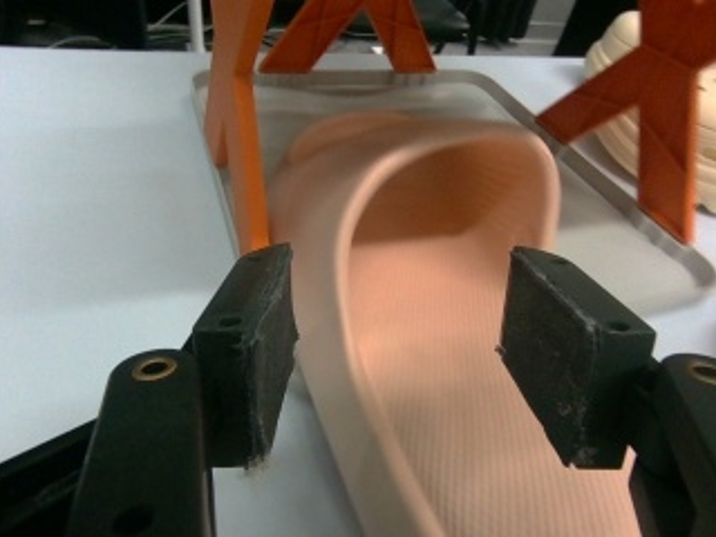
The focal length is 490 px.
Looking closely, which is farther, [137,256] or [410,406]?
[137,256]

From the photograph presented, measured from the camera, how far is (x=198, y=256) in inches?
8.77

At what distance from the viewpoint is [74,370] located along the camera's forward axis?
0.174 meters

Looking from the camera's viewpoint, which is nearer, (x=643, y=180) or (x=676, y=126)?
(x=676, y=126)

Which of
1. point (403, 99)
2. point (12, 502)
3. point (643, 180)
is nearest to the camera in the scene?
point (12, 502)

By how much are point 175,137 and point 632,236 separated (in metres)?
0.274

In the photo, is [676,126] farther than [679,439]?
Yes

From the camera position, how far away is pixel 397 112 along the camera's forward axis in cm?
34.1

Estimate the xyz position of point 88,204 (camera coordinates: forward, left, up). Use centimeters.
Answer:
(23.5, 13.1, 3.1)

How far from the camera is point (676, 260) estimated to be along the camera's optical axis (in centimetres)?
27.0

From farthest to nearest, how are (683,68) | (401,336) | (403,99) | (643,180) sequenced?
(403,99) → (643,180) → (683,68) → (401,336)

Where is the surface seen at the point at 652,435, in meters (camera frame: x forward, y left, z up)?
(0.071, -0.043, -0.025)

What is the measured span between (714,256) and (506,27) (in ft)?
7.027

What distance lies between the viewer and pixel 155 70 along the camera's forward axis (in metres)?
0.341

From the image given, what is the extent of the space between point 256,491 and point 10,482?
0.104m

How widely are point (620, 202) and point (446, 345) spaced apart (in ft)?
0.579

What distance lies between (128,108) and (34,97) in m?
0.055

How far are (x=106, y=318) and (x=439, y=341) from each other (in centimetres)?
13.4

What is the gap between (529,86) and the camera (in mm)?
427

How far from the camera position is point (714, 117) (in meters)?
0.301

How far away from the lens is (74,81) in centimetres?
31.3

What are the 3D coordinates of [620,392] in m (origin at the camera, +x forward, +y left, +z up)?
(0.077, -0.042, -0.020)

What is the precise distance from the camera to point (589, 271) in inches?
9.99
